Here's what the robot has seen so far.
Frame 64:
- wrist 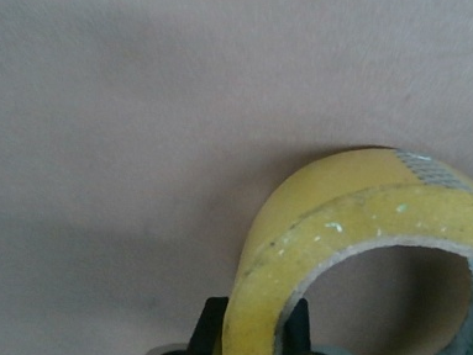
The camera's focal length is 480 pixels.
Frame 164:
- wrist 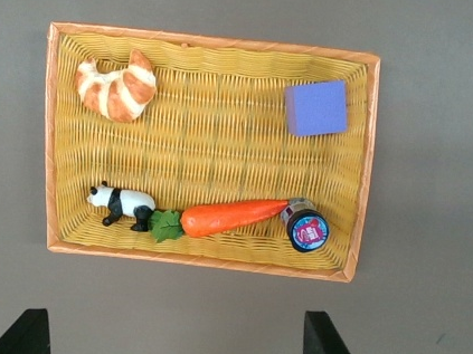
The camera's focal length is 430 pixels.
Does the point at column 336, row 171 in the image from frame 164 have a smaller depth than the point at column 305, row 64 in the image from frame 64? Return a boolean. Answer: False
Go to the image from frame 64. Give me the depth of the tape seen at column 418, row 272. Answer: 0.177 m
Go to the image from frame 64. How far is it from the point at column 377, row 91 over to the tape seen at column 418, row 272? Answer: 0.071 m
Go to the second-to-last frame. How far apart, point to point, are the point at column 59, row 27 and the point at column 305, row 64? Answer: 0.079 m
